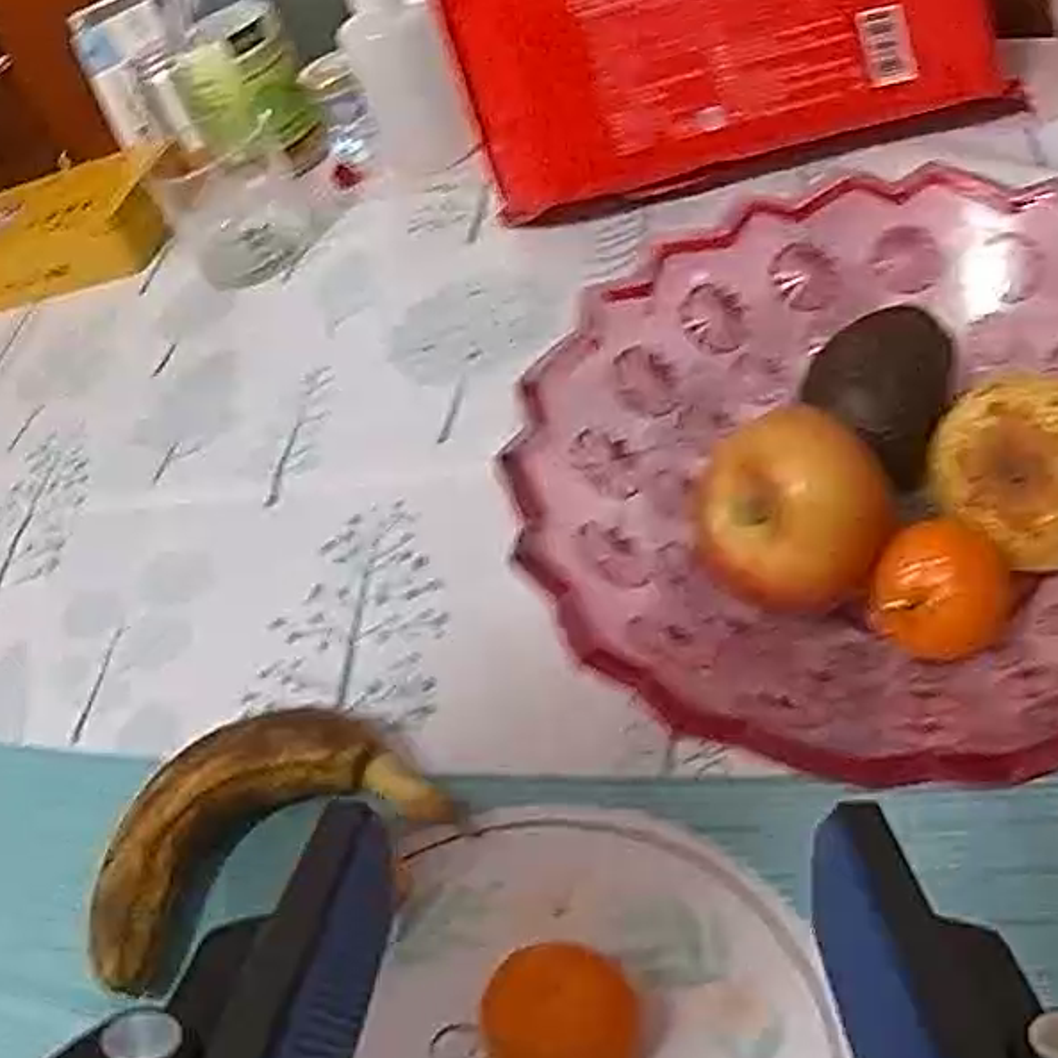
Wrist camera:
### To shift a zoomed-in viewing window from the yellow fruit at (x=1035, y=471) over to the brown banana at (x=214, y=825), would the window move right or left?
left

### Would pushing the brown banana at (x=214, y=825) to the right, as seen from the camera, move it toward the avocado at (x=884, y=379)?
yes

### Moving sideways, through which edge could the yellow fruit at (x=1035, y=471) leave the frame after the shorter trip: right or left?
right

